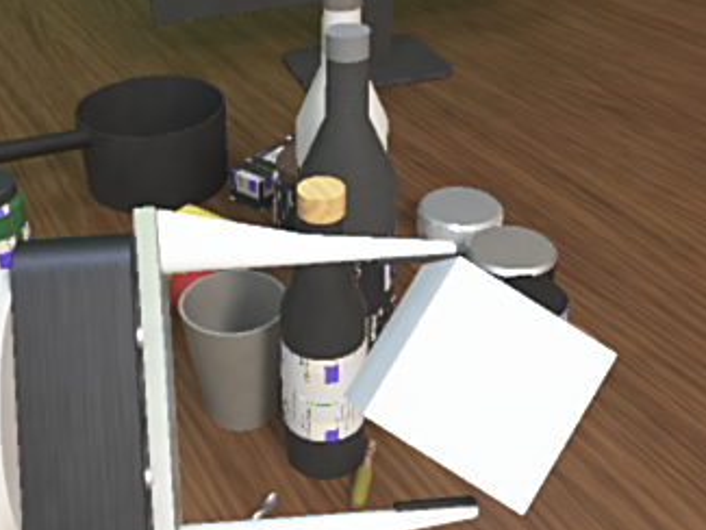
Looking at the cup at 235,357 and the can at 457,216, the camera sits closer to the cup.
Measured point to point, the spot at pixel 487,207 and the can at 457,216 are 3.6 cm apart.
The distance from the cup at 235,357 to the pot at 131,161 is 36.7 cm.
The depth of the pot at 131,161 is 93.9 cm.
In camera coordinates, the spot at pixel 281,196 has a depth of 87.5 cm.
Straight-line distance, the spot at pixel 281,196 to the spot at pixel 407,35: 61.9 cm.
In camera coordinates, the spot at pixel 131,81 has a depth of 105.4 cm.
